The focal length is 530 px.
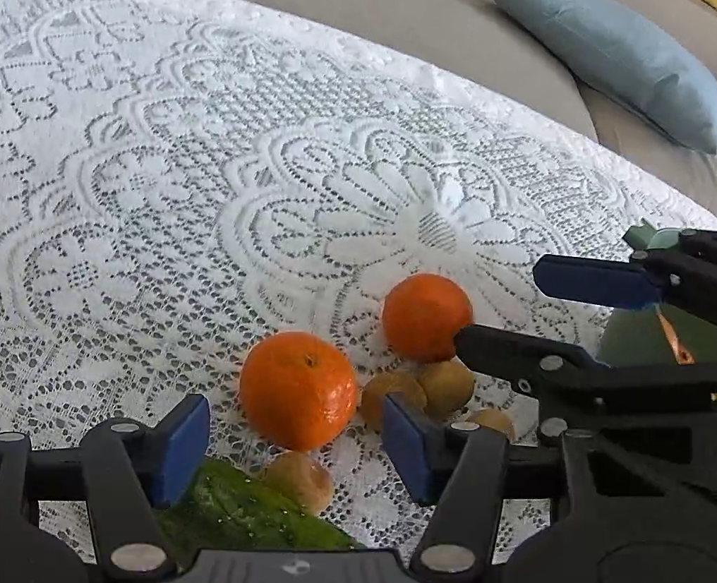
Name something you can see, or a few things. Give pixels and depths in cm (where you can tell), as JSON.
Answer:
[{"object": "lace tablecloth", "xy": [80, 176]}, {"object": "green cucumber", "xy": [242, 514], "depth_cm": 14.6}]

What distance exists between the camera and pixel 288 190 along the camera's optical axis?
0.308m

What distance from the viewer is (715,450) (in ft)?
0.320

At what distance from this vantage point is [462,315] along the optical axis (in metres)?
0.245

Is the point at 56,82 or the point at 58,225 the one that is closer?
the point at 58,225

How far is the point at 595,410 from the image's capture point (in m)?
0.130

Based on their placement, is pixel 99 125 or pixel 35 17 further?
pixel 35 17

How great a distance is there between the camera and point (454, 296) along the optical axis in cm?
24.6

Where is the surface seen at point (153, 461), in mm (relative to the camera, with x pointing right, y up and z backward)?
(-41, -35, -97)

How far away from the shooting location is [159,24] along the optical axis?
0.399 meters

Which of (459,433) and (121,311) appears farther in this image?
(121,311)

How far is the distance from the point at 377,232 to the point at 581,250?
18.2cm

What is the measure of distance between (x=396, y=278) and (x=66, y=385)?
0.179 meters

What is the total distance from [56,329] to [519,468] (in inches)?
7.52

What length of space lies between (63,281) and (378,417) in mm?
154

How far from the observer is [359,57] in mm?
473

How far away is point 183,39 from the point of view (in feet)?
1.286

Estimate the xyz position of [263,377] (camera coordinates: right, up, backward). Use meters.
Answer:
(-0.034, -0.031, -0.188)
